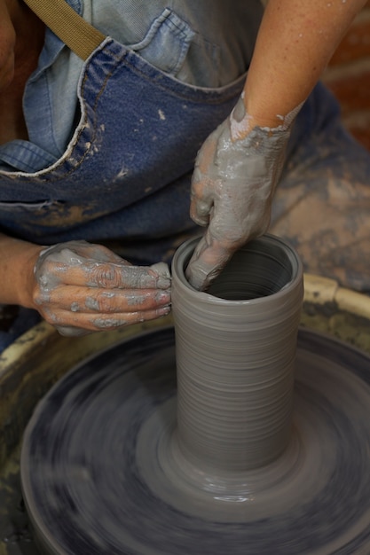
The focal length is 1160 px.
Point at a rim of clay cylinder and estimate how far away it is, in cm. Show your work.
Pixel: (246, 249)
Endpoints: (173, 276), (303, 268)
Size in the image = sqrt((303 - 173)^2 + (276 - 268)^2) = 130 px
True size: about 11.1 cm
Depth = focal length * true size / size in the image = 1160 * 11.1 / 130 = 99.0 cm
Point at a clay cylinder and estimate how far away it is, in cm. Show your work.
Pixel: (238, 355)
Endpoints: (225, 469), (252, 240)
Size in the image = sqrt((252 - 225)^2 + (469 - 240)^2) = 231 px
True size: about 19.4 cm
Depth = focal length * true size / size in the image = 1160 * 19.4 / 231 = 97.4 cm
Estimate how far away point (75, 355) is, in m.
1.243
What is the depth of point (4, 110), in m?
1.166
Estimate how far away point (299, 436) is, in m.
1.066
